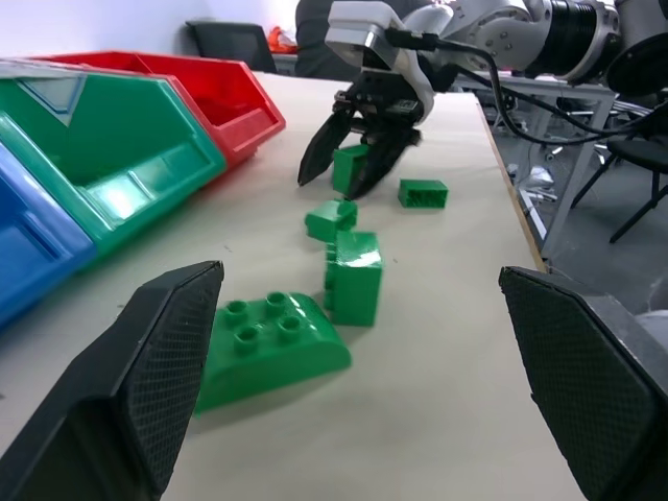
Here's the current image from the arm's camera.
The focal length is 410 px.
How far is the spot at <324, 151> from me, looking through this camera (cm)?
33.0 centimeters.

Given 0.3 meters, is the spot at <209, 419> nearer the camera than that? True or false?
true

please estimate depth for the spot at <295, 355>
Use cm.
The camera is 14.7 centimeters from the spot at <295, 355>.

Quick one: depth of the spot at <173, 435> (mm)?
Somewhere near 72 millimeters.

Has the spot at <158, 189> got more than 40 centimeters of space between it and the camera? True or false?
false

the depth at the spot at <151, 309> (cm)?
Somewhere near 7.0 centimeters.

